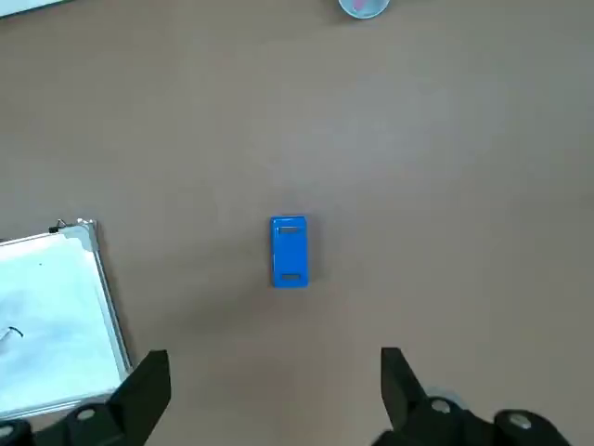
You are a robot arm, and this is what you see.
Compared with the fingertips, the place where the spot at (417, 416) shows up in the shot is lower.
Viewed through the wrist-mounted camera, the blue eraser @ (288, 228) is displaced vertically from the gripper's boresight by 0.005 m up.
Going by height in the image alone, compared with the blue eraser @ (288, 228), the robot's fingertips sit lower.
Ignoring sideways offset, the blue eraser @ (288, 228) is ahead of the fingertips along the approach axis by 0.386 m.
